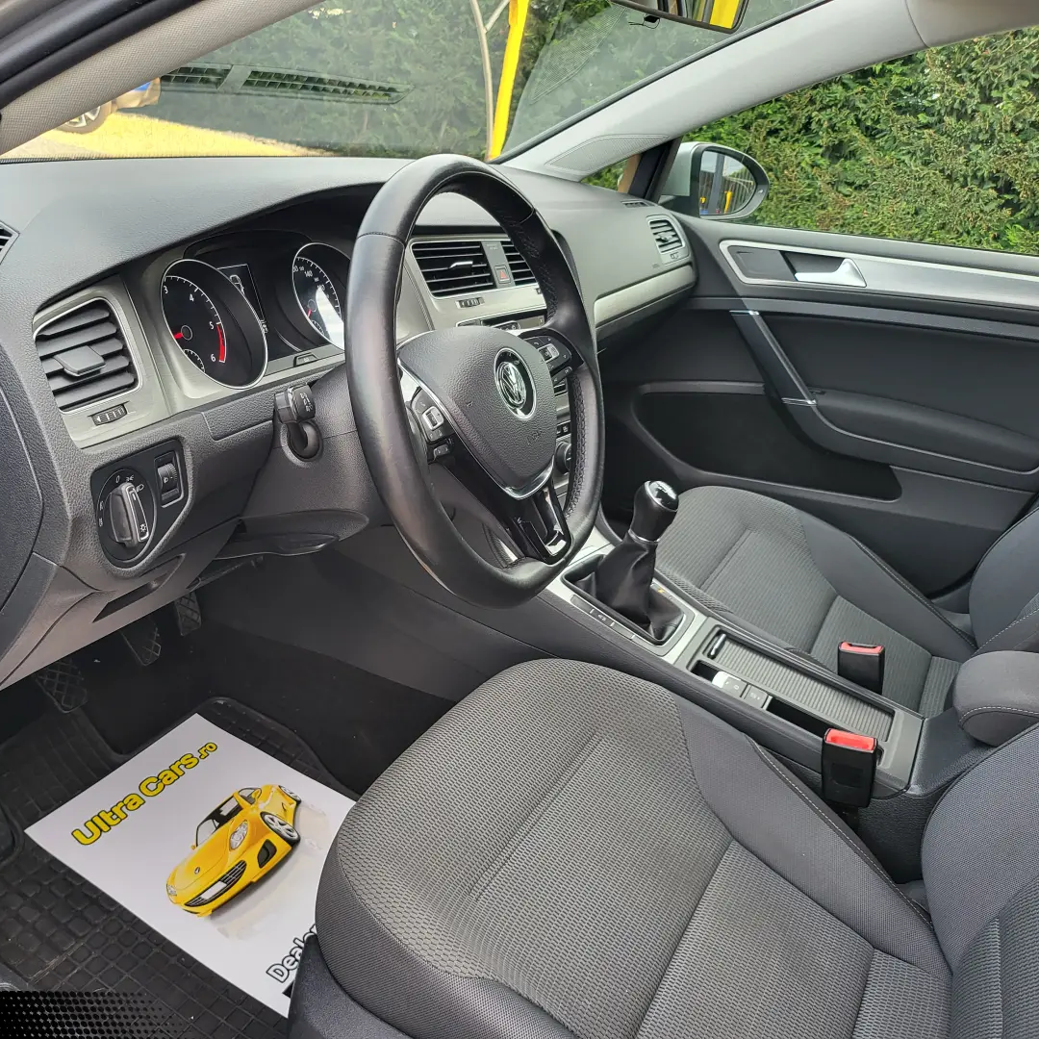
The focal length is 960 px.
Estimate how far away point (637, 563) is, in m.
1.09
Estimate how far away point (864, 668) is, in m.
1.15
